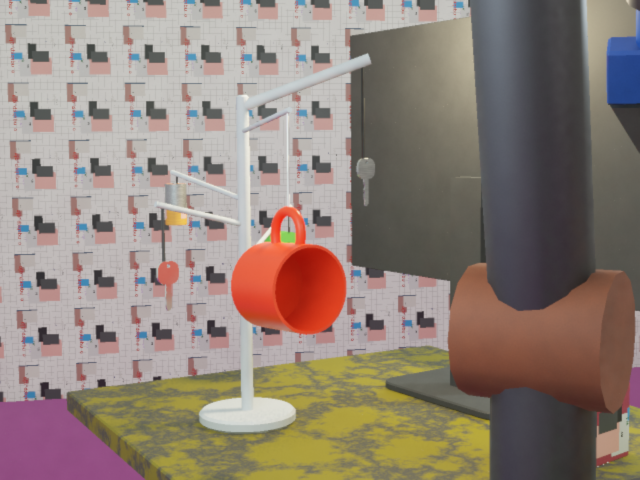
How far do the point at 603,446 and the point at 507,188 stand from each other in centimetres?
48.9

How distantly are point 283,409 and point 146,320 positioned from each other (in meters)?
3.177

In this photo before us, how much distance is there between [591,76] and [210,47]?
3.255 meters

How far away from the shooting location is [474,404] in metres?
1.192

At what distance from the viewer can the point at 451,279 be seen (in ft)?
4.173

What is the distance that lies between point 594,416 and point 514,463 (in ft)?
0.199

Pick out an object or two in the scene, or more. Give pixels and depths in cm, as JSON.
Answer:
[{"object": "battery", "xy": [176, 198], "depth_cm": 119.3}, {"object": "key", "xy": [366, 174], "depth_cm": 114.1}]

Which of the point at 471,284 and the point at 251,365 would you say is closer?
the point at 471,284

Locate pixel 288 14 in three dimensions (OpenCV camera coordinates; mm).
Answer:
(-135, -966, 4248)

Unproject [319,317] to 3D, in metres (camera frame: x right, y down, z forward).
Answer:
(-0.001, 0.077, 0.991)

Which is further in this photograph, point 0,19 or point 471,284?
point 0,19

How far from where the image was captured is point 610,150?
1086 millimetres

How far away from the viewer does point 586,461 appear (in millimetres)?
635

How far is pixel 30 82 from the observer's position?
407.9 cm

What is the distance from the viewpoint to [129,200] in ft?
13.771

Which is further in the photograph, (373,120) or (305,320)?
(373,120)

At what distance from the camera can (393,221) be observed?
1403 millimetres

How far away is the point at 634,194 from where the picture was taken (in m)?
1.063
